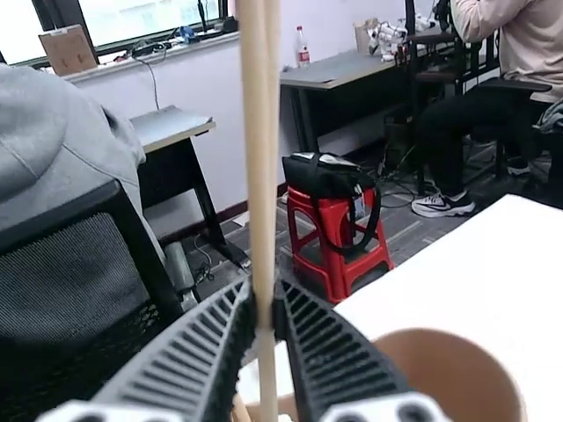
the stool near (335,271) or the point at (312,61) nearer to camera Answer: stool near (335,271)
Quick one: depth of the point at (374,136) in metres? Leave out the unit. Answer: 2.56
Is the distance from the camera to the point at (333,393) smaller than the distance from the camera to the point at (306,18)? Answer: yes
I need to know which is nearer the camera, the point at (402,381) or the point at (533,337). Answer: point at (402,381)
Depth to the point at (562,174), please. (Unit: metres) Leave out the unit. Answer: 1.58
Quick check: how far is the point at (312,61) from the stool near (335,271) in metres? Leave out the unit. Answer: 1.41
